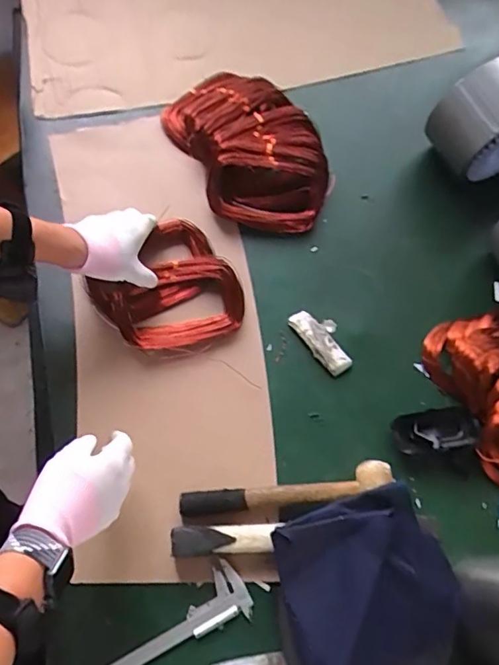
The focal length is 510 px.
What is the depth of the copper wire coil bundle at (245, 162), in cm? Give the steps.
Endpoints: (210, 77), (304, 232)
Real size ≈ 28.6 cm
Apparent size = √((304 - 210)² + (232 - 77)²) = 181 px
Depth = focal length · real size / apparent size = 510 · 28.6 / 181 = 80.6 cm
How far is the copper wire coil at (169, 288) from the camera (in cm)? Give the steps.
Endpoints: (123, 338), (225, 260)
Real size ≈ 18.2 cm
Apparent size = √((225 - 123)² + (338 - 260)²) = 128 px
Depth = focal length · real size / apparent size = 510 · 18.2 / 128 = 72.5 cm
